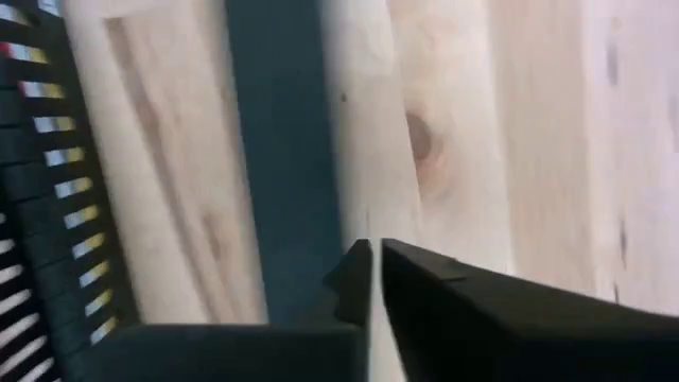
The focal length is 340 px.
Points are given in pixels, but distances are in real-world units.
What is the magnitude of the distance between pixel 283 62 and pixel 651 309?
0.813ft

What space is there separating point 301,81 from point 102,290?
16.2cm

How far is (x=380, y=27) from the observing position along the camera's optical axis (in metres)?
0.16

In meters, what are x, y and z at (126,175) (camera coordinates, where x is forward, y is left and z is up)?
(0.183, 0.115, 0.010)

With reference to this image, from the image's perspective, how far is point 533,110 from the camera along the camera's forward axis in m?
0.17

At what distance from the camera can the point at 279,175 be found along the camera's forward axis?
18.0cm

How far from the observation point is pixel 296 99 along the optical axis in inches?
6.74

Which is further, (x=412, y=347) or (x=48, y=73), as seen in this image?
(x=48, y=73)

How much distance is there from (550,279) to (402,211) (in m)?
0.09

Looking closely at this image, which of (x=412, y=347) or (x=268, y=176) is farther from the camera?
(x=268, y=176)

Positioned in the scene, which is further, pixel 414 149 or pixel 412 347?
pixel 414 149

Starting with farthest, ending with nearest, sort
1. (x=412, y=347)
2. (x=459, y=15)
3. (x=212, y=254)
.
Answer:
(x=212, y=254), (x=459, y=15), (x=412, y=347)

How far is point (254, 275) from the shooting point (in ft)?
0.64

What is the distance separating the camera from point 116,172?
182 millimetres

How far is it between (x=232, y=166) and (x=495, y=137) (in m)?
0.14

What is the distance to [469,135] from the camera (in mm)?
175

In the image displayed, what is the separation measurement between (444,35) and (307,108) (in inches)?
2.94

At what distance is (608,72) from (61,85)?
0.27 m

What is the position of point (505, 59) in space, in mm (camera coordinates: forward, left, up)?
(166, -80, 65)

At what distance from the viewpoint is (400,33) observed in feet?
0.54

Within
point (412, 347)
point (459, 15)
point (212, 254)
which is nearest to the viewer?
point (412, 347)

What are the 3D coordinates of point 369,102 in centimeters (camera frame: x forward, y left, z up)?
(17.2, -1.4, 4.5)

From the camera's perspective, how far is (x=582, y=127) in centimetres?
17.3
